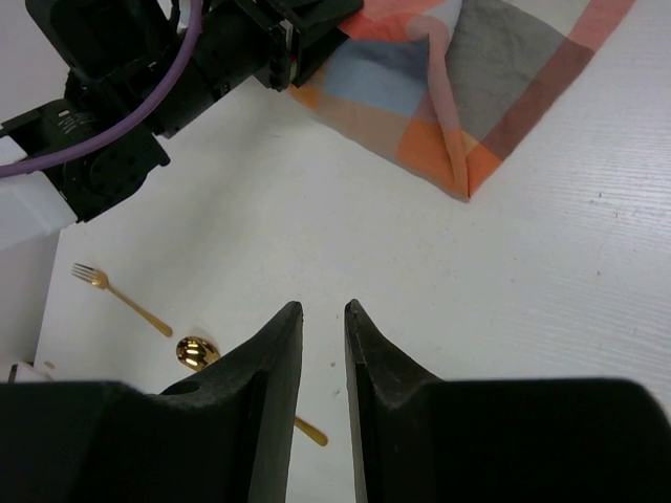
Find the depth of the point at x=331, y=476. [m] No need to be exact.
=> 0.40 meters.
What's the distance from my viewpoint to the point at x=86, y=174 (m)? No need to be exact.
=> 0.28 meters.
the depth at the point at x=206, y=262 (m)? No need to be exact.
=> 0.49 meters.
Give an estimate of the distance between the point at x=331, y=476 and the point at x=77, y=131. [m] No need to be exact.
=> 0.36 meters.
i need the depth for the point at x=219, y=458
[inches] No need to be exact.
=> 2 inches.
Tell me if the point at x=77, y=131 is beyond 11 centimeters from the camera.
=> Yes.
